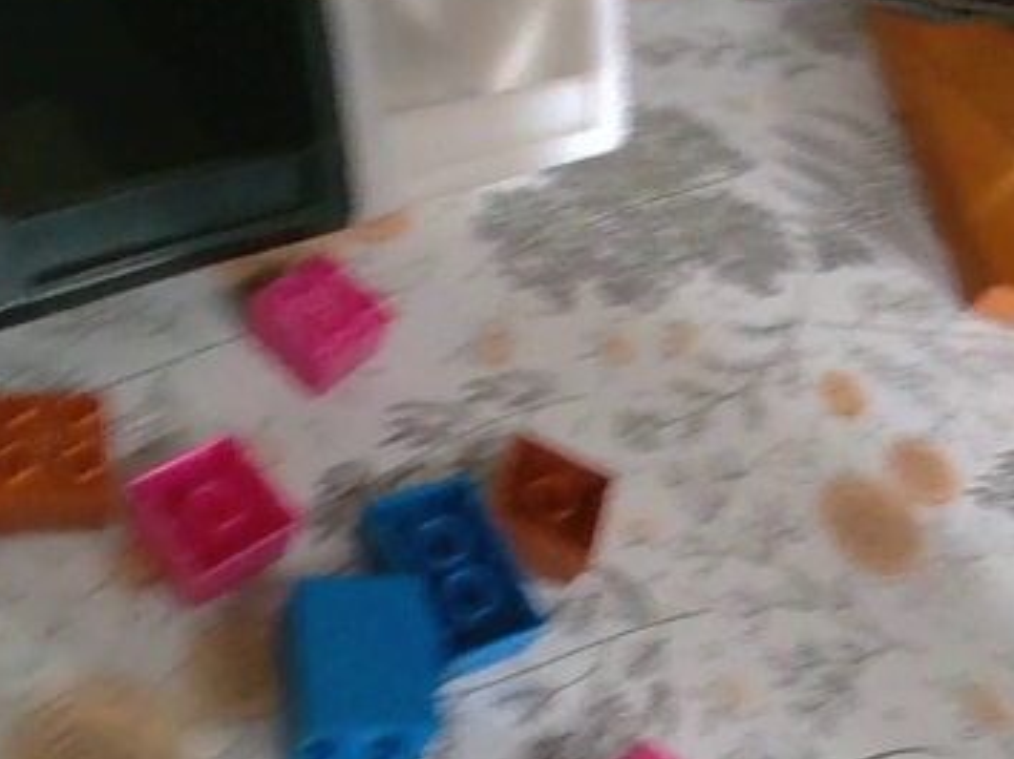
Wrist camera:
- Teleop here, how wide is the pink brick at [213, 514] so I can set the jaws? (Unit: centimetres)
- About 3.6 centimetres.
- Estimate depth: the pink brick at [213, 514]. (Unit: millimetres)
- About 281 millimetres.
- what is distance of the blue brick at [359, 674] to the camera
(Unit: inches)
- About 10.0 inches.
